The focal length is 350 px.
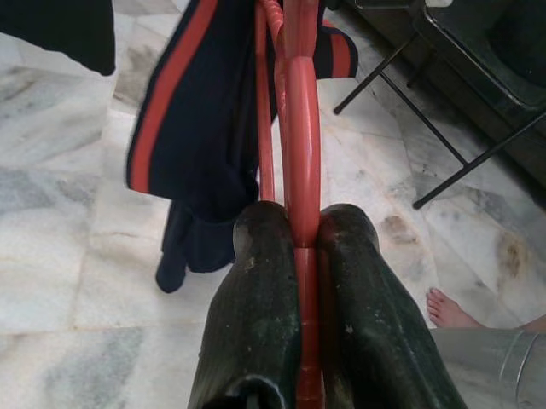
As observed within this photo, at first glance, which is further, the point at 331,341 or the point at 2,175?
the point at 2,175

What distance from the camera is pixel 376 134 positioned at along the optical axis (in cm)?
119.9

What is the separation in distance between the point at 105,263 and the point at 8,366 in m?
0.234

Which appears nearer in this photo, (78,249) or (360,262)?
(360,262)

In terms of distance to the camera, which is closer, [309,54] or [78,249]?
[309,54]

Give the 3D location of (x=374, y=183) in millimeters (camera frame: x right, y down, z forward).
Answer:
(316, -72, 1092)

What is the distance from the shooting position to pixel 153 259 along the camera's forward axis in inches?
30.71

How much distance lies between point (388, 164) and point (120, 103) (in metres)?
0.845

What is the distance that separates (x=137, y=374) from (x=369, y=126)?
101.1cm

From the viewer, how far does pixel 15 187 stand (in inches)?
30.38

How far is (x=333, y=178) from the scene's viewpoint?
105.2 centimetres

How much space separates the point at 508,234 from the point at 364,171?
21.86 inches

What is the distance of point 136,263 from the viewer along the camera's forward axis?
0.765 meters

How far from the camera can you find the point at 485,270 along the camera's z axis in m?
1.066

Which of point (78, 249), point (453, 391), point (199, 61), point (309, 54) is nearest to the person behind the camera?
point (453, 391)

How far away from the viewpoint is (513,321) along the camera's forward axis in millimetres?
1008

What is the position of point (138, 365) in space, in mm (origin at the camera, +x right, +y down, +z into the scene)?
(-270, 316, 678)

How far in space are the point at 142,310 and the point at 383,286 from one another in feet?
2.480

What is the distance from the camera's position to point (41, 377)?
62.5 centimetres

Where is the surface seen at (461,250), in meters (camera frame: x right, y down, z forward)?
(0.585, 0.137, 1.074)

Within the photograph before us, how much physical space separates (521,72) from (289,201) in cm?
100.2

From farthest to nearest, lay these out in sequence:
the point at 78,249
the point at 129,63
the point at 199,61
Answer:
the point at 129,63 > the point at 78,249 > the point at 199,61

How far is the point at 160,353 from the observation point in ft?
2.297
